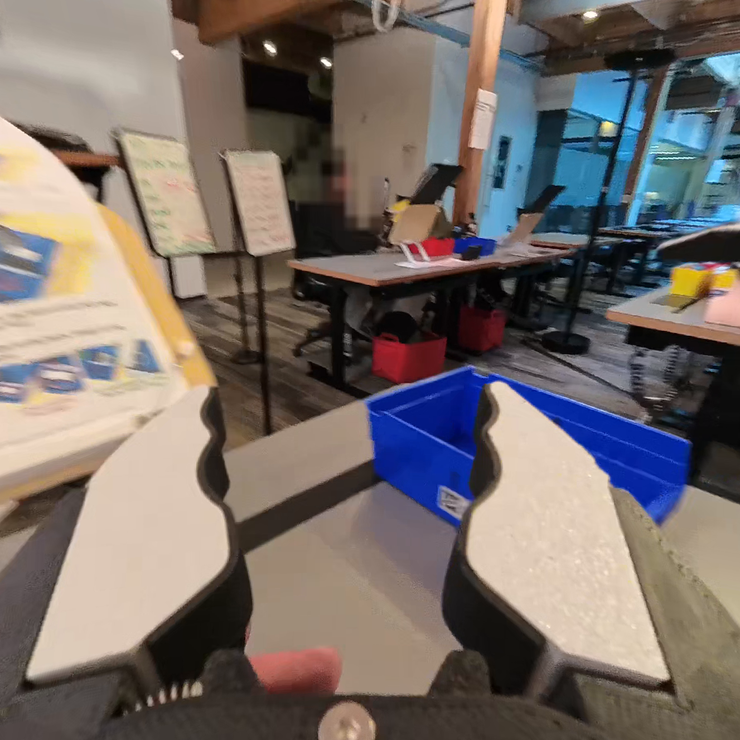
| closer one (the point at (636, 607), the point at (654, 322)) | point at (636, 607) |
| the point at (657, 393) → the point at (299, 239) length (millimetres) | 2494 |
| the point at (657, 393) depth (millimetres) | 2938 |
